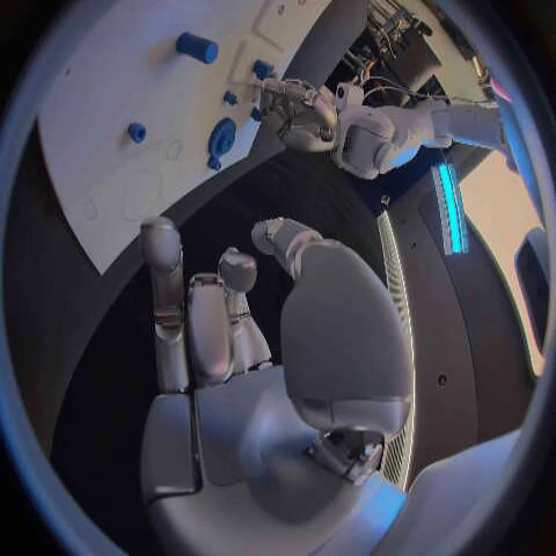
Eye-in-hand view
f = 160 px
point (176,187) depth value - 199 mm
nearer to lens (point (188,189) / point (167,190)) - Point (167,190)
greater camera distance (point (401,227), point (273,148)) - Point (401,227)
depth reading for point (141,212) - 155 mm
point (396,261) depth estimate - 1492 mm
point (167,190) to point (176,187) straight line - 20 mm
